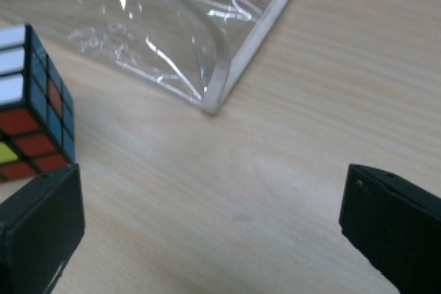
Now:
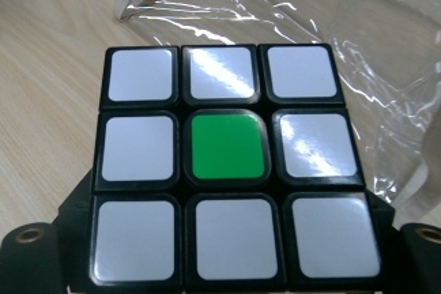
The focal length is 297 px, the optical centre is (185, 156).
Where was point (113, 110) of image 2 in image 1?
moved
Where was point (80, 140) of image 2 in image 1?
out of view
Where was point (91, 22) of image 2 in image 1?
out of view
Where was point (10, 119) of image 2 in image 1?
out of view
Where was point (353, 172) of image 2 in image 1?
moved
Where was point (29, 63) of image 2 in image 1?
out of view
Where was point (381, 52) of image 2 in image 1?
out of view
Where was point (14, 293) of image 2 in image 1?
on the gripper
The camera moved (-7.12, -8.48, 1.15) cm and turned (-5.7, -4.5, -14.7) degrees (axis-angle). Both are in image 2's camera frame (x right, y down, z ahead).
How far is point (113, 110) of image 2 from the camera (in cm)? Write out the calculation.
In image 1: it moved, so can't triangulate
Depth ≈ 7.8 cm
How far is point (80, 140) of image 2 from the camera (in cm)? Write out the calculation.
In image 1: out of view, so can't triangulate
Depth ≈ 19.5 cm
